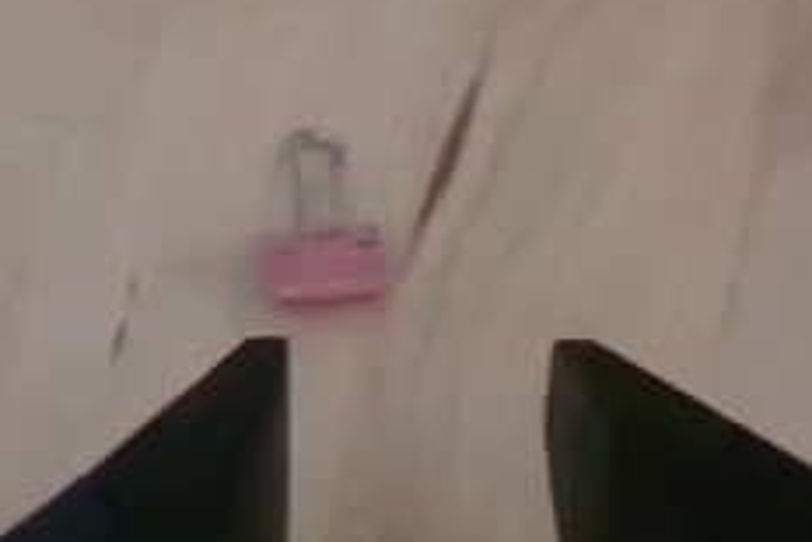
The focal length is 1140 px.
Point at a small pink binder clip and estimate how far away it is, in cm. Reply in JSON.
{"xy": [323, 257], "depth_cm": 16.0}
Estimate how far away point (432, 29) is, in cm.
17.0
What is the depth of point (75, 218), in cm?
16.2
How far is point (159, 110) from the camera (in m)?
0.17
